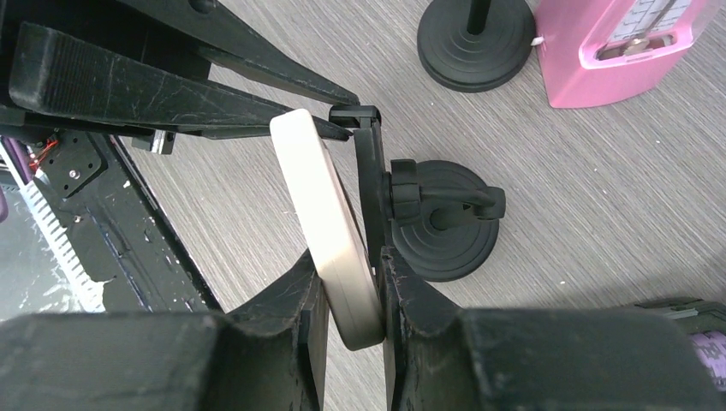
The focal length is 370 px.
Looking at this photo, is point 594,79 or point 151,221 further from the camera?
point 151,221

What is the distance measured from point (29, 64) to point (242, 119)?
0.065 meters

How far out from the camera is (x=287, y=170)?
10.3 cm

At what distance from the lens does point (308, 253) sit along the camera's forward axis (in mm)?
124

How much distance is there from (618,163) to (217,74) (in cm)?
45.2

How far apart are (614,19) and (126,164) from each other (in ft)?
1.651

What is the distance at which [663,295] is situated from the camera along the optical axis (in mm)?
319

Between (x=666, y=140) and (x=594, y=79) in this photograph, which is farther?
(x=666, y=140)

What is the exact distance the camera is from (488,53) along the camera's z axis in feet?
1.148

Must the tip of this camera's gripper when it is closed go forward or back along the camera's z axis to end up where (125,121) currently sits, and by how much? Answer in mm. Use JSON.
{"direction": "back", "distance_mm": 28}

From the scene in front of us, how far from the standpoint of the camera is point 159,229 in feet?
1.367

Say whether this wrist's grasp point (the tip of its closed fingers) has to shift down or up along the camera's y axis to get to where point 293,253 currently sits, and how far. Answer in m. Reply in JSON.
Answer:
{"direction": "down", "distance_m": 0.031}

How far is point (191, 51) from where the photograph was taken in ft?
0.485

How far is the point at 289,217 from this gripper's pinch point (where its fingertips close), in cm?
25.2

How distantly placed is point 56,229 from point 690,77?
0.689 meters

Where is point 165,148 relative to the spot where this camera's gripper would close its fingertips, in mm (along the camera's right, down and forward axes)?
(-98, -46, 37)

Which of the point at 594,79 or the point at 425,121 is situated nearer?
the point at 594,79

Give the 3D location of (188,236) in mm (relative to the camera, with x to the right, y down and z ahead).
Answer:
(-196, 33, 409)

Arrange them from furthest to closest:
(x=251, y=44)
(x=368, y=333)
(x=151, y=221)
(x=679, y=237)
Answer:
(x=151, y=221) → (x=679, y=237) → (x=251, y=44) → (x=368, y=333)

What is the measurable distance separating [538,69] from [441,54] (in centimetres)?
9.6

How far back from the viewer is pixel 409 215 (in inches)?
6.73

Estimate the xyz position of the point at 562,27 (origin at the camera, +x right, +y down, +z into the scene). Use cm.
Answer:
(16.4, -14.8, 30.4)

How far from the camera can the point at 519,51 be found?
0.348 metres

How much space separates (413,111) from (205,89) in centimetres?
26.8

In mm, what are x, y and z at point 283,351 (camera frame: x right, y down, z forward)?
(-14, 24, 62)

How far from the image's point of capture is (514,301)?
341 mm

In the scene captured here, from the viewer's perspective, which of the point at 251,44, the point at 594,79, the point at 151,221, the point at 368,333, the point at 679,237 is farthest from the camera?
the point at 151,221
